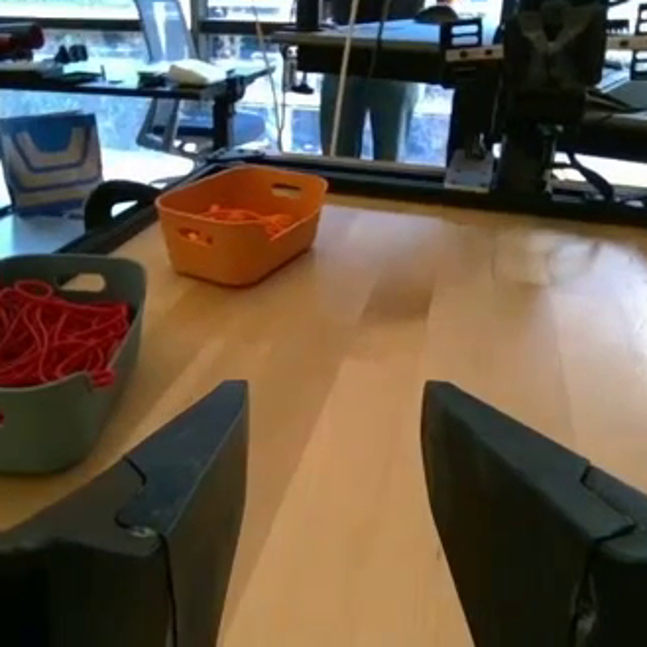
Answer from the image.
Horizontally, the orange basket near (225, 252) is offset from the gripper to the left.
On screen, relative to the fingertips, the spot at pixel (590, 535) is lower.
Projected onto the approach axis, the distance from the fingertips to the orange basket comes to 389 millimetres.
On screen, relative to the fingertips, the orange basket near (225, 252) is higher.
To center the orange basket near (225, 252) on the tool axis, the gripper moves 52 millimetres left and 81 millimetres down.
